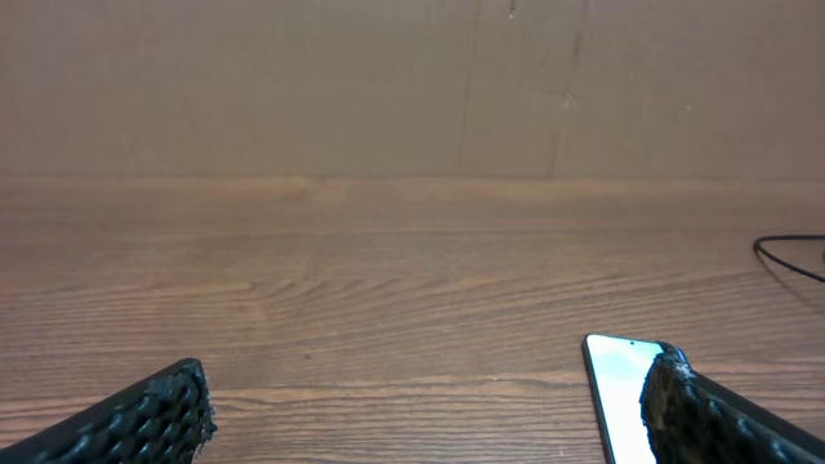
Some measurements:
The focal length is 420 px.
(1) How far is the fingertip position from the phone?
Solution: roughly 28.5 cm
